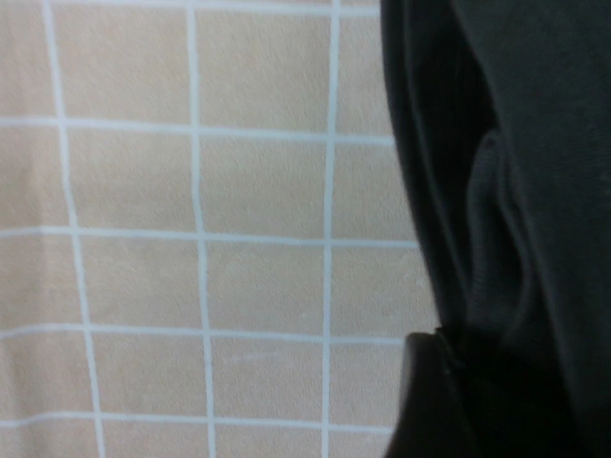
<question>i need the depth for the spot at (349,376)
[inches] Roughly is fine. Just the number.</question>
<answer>9</answer>
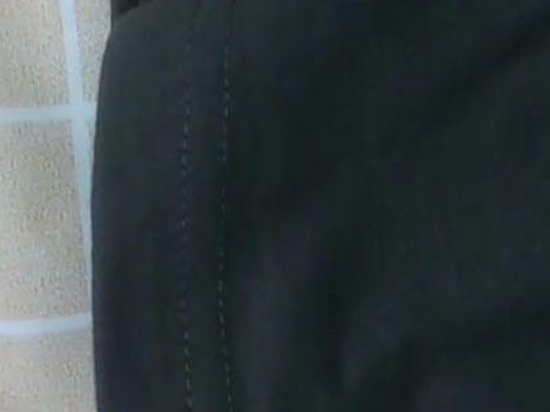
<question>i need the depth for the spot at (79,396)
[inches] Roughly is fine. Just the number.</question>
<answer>9</answer>
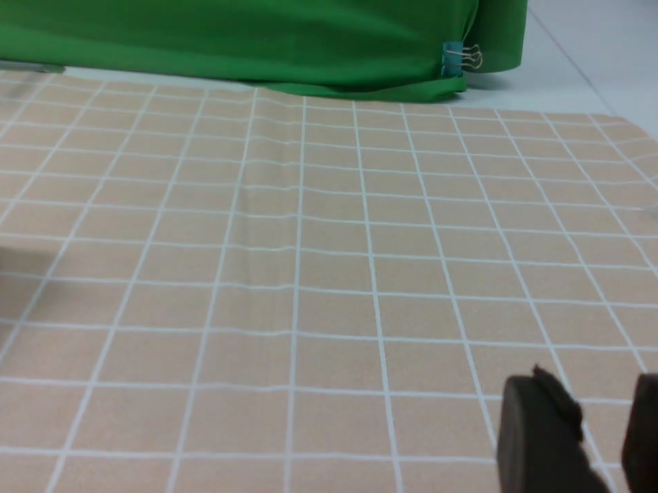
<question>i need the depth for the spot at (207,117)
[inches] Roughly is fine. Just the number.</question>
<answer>22</answer>
